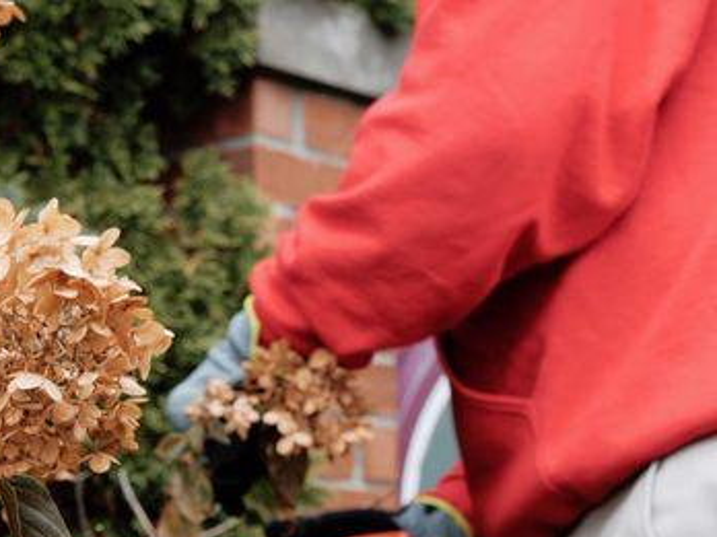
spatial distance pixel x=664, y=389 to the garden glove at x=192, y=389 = 0.36 meters.
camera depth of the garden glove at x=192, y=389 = 1.87 meters.
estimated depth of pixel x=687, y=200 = 1.72 meters.
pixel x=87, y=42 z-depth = 2.19 meters.
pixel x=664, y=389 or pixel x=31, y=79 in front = Pixel x=664, y=389.
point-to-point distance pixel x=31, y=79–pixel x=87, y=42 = 0.07 meters.
